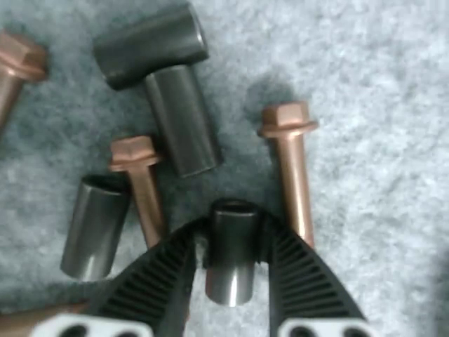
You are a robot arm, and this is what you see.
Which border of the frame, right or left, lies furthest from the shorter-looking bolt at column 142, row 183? right
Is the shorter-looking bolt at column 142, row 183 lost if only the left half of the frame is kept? no
